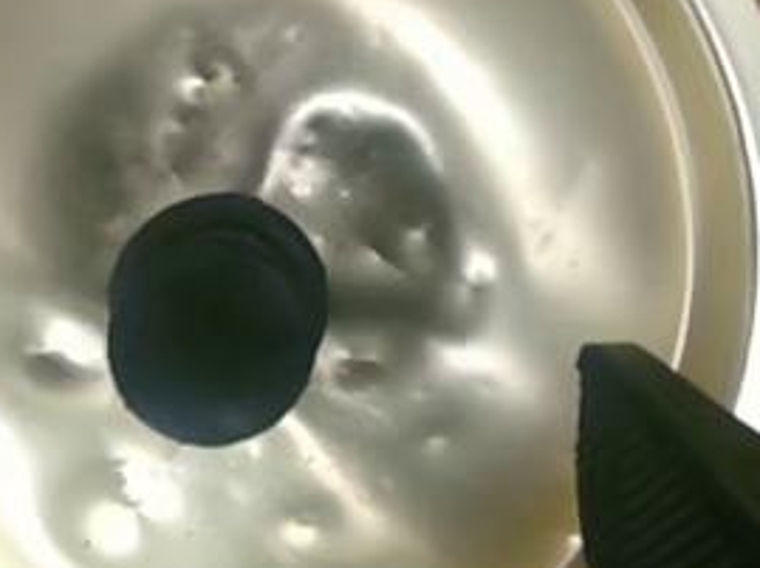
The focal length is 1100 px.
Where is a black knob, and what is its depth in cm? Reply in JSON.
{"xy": [216, 295], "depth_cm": 12.4}
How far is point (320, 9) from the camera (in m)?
0.143
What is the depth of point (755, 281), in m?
0.156
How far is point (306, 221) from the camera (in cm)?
14.2
